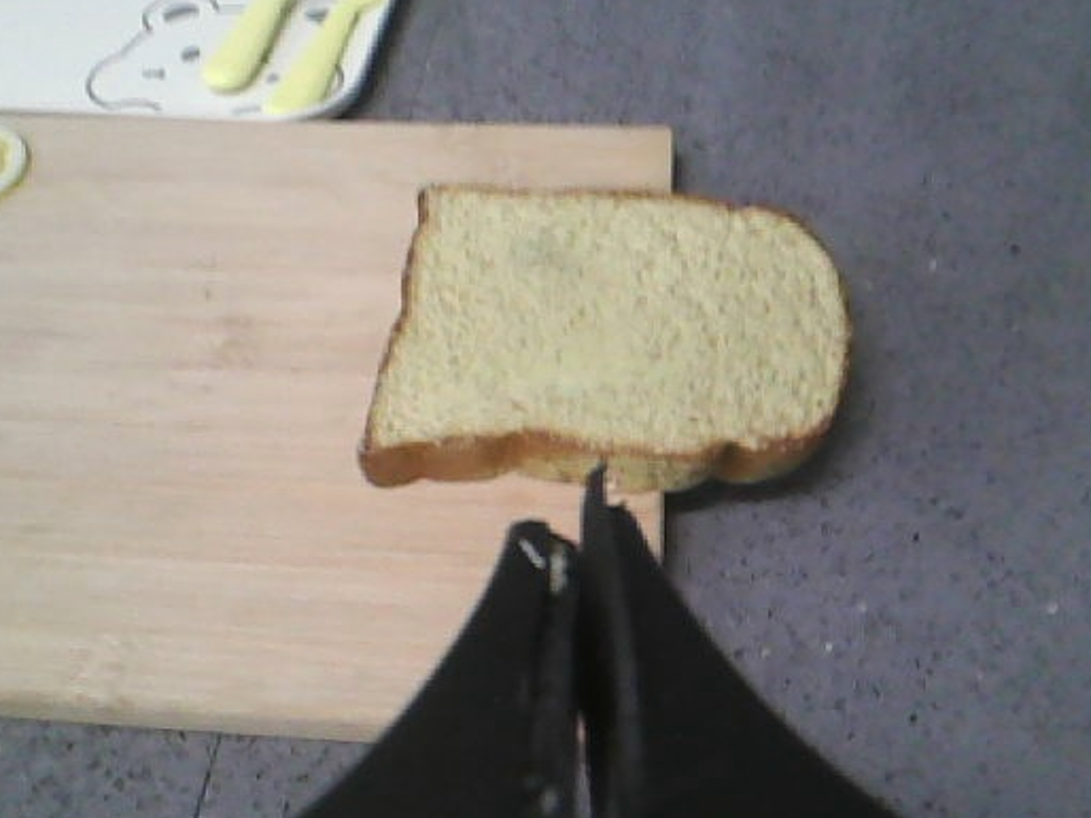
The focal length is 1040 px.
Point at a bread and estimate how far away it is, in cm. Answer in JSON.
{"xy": [659, 336], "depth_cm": 31.7}
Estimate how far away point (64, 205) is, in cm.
39.6
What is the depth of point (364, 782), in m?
0.068
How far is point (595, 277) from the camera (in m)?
0.336
